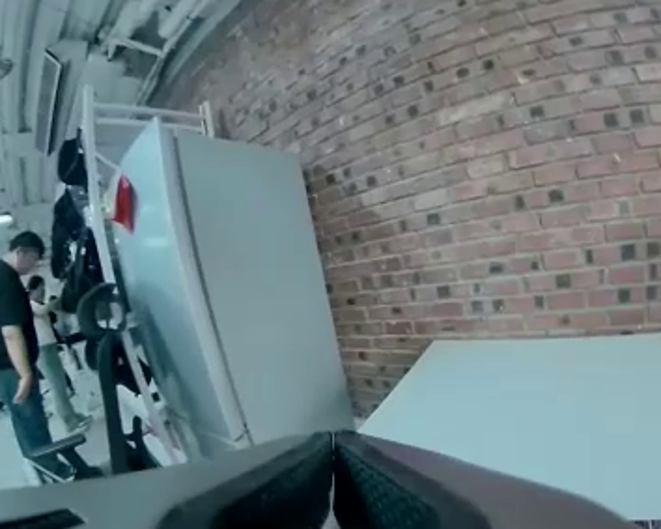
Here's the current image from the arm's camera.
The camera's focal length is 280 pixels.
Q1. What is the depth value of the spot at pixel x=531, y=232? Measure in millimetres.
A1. 704 millimetres.

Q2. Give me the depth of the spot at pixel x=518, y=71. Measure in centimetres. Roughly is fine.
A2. Maybe 64 centimetres.

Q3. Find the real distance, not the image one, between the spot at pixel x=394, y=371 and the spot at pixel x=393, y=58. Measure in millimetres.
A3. Straight line: 1128 millimetres.

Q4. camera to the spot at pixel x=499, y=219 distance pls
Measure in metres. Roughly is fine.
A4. 0.75 metres.

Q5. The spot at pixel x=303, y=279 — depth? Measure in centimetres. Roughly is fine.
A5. Estimated at 98 centimetres.

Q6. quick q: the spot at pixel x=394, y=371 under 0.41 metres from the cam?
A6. nope

